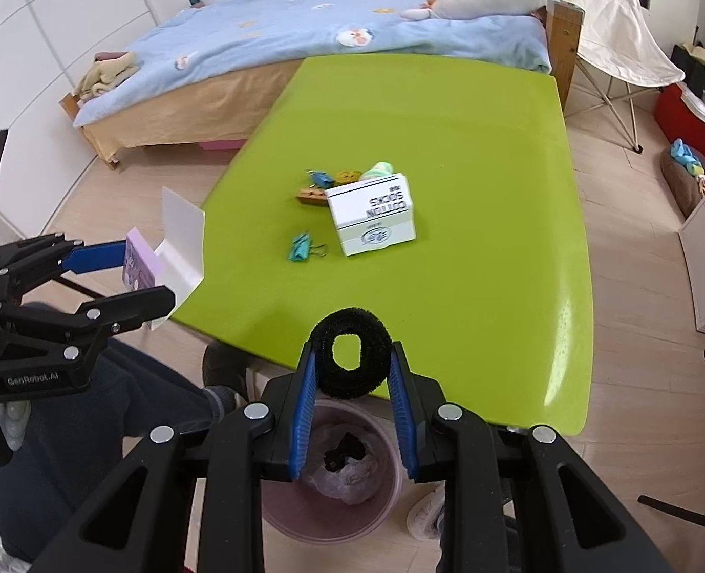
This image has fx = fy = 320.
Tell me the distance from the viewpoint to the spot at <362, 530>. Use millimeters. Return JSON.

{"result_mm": 312}

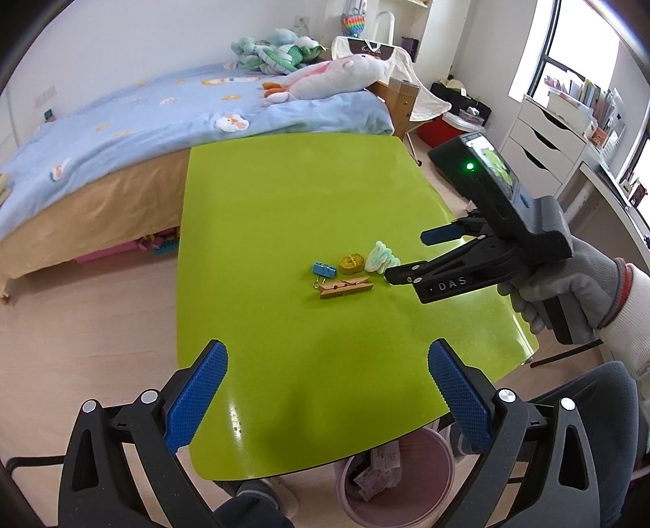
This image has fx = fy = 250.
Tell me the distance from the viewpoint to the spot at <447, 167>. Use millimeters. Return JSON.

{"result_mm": 141}

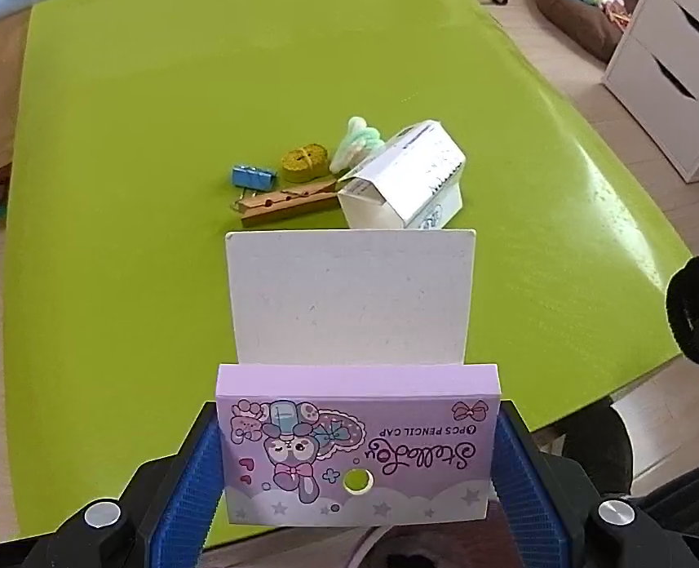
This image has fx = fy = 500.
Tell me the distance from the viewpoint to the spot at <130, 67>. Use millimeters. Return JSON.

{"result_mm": 368}

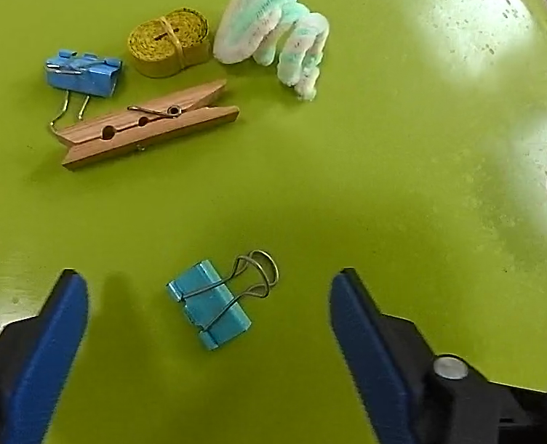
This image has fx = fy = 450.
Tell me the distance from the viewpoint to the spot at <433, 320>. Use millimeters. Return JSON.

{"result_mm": 157}

